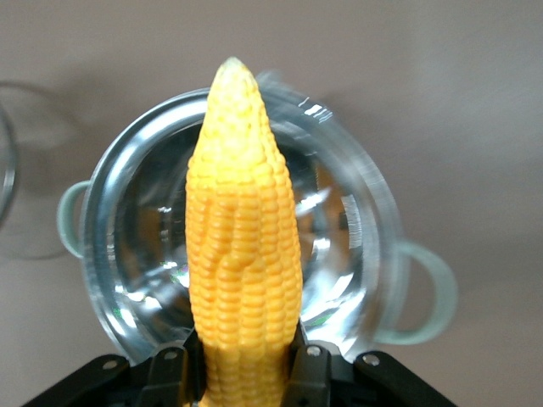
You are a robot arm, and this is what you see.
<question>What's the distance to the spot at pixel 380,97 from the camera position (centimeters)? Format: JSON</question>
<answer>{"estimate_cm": 31.7}</answer>
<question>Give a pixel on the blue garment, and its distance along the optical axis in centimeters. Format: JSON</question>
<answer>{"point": null, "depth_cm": null}</answer>
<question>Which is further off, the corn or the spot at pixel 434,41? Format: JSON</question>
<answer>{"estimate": "spot at pixel 434,41"}</answer>
